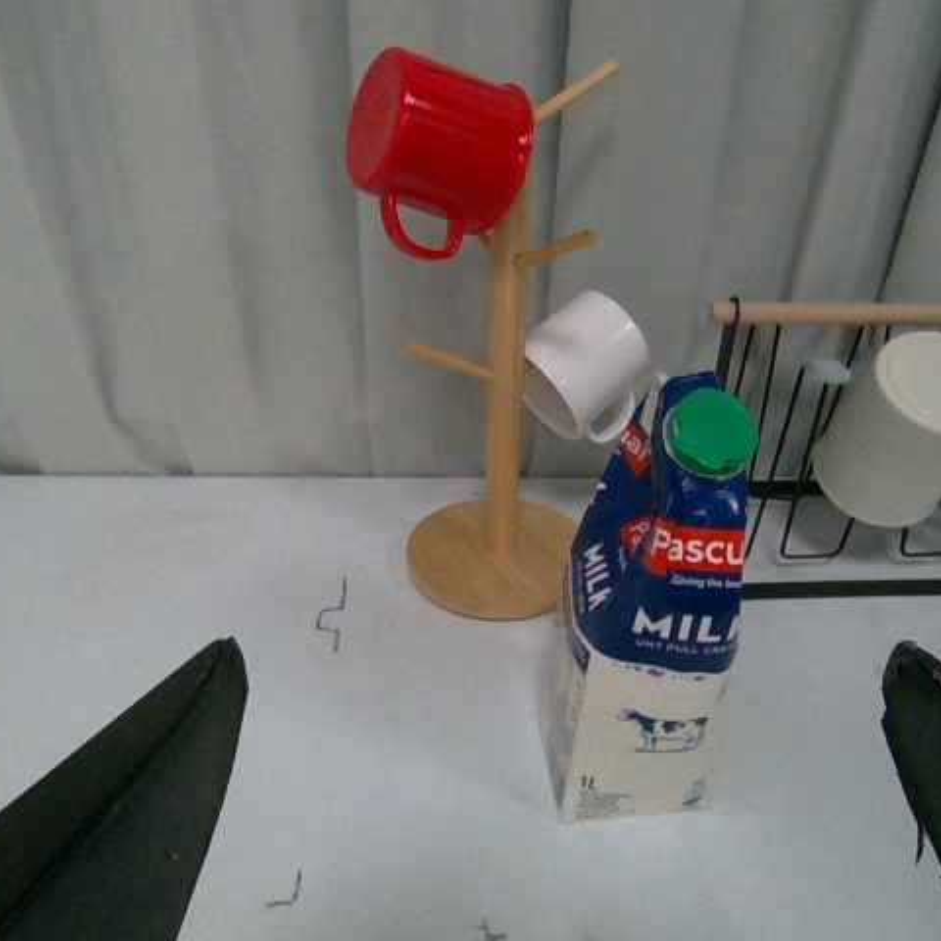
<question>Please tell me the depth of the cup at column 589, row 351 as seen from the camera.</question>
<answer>Looks like 0.463 m.</answer>
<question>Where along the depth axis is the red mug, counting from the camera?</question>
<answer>The camera is 0.350 m from the red mug.</answer>
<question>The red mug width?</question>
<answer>roughly 0.086 m</answer>
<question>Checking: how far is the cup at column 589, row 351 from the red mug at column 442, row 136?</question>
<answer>It comes to 0.160 m.</answer>
